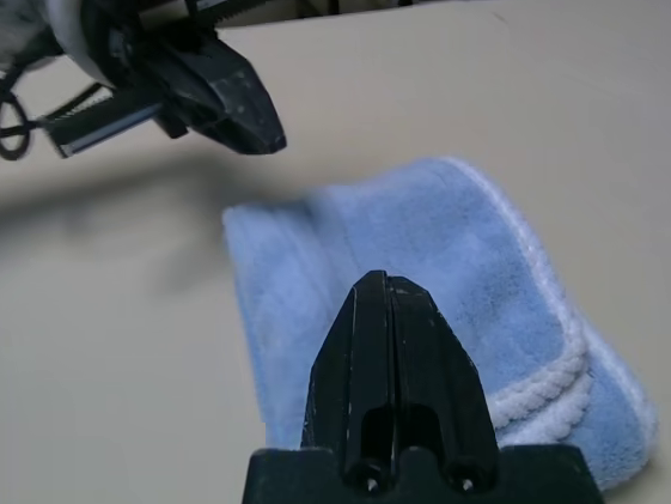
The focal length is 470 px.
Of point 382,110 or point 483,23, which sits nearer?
point 382,110

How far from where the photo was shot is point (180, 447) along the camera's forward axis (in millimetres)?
171

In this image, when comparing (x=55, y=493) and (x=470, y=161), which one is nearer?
(x=55, y=493)

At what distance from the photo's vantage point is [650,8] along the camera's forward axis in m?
0.516

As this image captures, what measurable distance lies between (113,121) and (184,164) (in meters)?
0.126

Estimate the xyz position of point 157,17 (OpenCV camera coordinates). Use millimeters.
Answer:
(-71, -93, 185)

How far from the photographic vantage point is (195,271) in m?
0.241

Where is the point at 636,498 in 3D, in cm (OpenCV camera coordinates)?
(9.6, 7.9, 14.9)

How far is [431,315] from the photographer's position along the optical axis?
0.100 metres

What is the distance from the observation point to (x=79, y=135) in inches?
7.46

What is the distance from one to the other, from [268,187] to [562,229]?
0.170 m

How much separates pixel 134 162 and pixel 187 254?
0.390 feet

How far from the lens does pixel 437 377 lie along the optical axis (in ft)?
0.277

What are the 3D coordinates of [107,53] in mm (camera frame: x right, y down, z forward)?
(-100, -87, 206)

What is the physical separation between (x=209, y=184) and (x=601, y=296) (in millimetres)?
227

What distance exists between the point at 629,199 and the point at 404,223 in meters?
0.155

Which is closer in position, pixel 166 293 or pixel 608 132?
pixel 166 293

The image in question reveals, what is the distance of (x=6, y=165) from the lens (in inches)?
13.25

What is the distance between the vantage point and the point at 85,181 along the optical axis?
0.314m

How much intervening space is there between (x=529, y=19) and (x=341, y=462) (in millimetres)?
569

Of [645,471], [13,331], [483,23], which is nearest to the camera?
[645,471]

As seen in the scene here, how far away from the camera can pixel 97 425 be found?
179mm

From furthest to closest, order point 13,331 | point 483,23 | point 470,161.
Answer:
1. point 483,23
2. point 470,161
3. point 13,331
